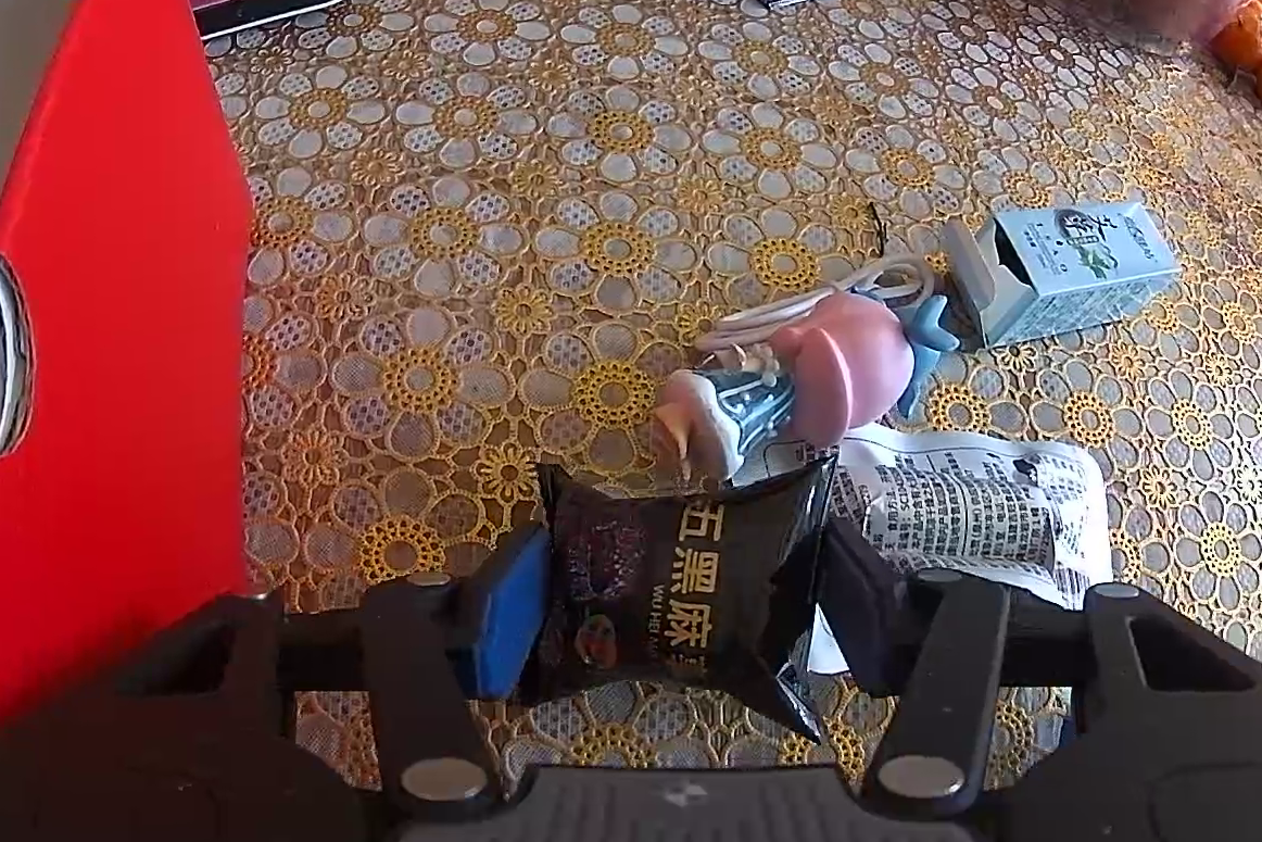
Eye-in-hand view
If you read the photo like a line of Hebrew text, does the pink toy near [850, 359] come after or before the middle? before
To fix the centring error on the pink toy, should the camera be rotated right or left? right
